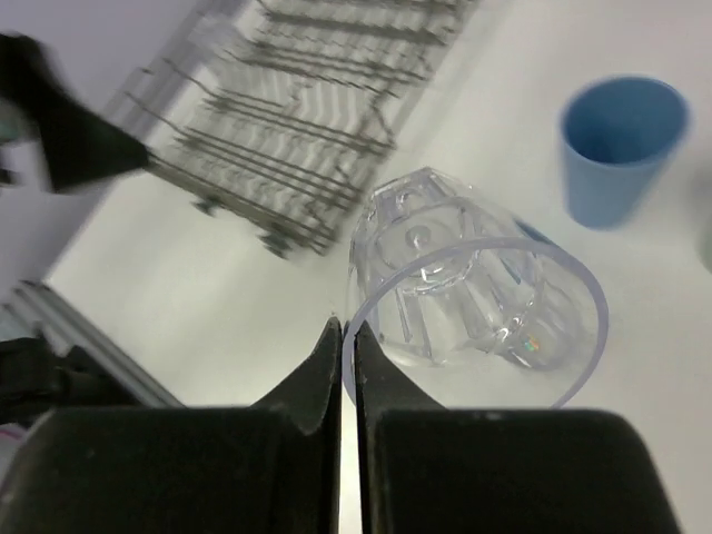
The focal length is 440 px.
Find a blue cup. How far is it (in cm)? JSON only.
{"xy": [624, 125], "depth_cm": 37.1}
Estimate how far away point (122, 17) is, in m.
0.70
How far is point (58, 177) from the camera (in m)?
0.27
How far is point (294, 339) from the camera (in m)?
0.50
